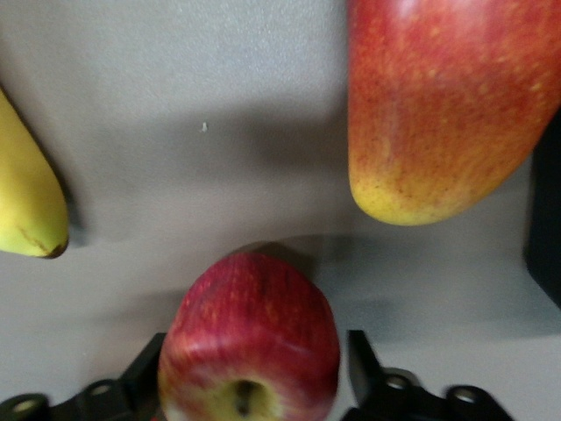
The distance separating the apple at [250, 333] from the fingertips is 5.7 cm.
